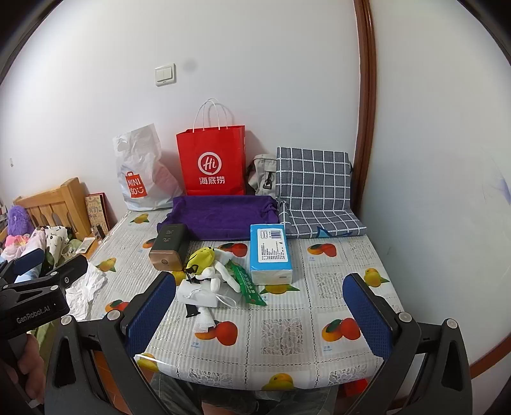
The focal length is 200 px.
(1) Which of the grey checked cushion at (x=316, y=188) or the yellow pouch at (x=201, y=257) would need the larger backdrop to be photographed in full?
Solution: The grey checked cushion.
(2) Which one could be packed into the other's tight-fitting case, the grey checked cushion at (x=316, y=188) or the yellow pouch at (x=201, y=257)?
Solution: The yellow pouch.
